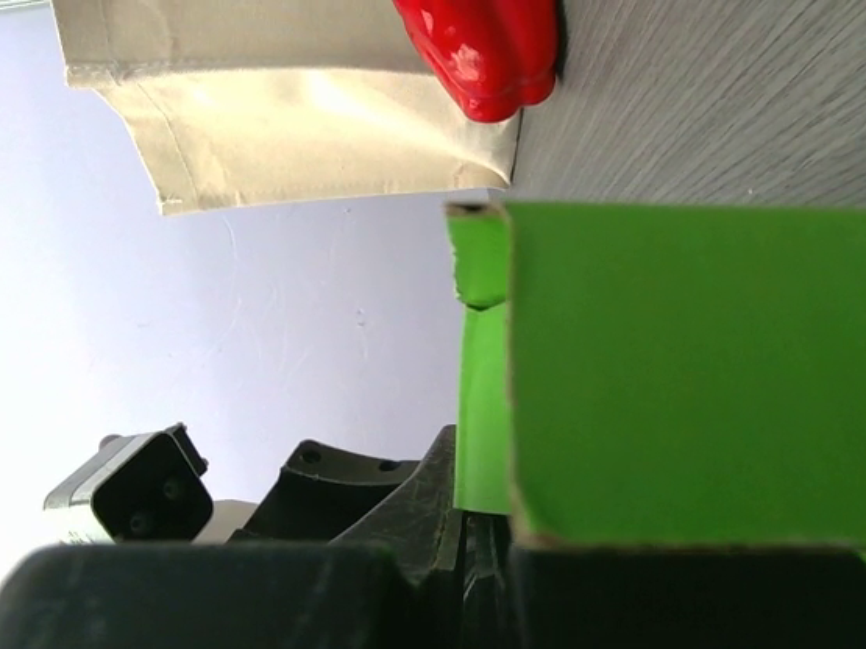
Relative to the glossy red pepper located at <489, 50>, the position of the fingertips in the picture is lower.
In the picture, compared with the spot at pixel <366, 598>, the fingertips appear higher.
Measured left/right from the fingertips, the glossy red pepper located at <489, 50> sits 0.004 m right.
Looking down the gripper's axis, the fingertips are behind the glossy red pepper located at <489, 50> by 0.188 m.
